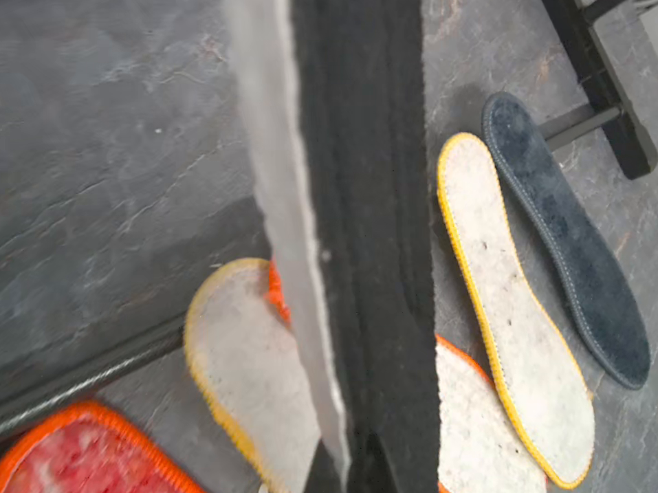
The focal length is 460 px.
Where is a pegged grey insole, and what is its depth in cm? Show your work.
Pixel: (601, 301)
Edge pixels: (498, 94), (642, 386)
Size in pixels = √((642 − 498)² + (386 − 94)²) = 326 px
True size ≈ 25.4 cm
Depth = focal length × true size / size in pixels = 460 × 25.4 / 326 = 35.8 cm
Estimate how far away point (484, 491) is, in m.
0.272
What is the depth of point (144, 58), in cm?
24.5
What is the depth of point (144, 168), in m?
0.231
